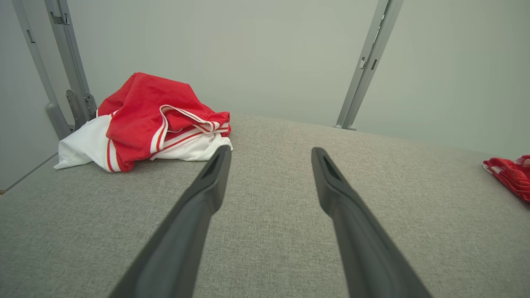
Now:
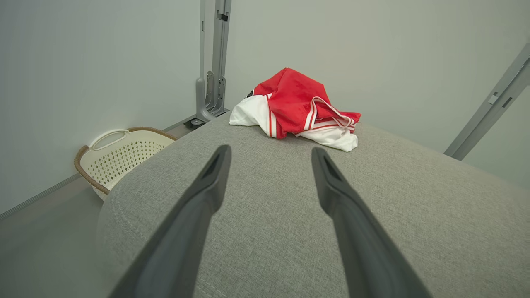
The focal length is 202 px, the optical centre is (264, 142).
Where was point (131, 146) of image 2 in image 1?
out of view
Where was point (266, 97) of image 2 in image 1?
[110, 116]
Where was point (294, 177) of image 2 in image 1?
[139, 224]
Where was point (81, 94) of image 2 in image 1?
out of view
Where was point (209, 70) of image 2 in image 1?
[68, 89]
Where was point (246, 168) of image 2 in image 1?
[64, 236]
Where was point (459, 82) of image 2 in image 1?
[331, 54]
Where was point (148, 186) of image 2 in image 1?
out of view
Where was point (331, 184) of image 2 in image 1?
on the gripper
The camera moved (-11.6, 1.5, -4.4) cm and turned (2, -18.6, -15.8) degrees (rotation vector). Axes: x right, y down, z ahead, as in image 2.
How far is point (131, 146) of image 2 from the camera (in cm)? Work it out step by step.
In image 1: out of view, so can't triangulate
Depth ≈ 60.3 cm
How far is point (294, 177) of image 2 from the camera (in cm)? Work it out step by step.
In image 1: (139, 224)
Lens distortion: small
Without the rotation = (139, 224) rotated by (-2, 18.6, 15.8) degrees = (200, 196)
Parallax in x = 200 − 294 = -94 px
Pixels from centre = 200 − 264 = -64 px
Depth = (focal length × move right − pixels from centre × move ahead) ÷ parallax = (202 × (-11.6) − (-64) × (-4.4)) ÷ (-94) = (-2343.2 − 281.6) ÷ (-94) = -2624.8 ÷ (-94) = 27.9 cm
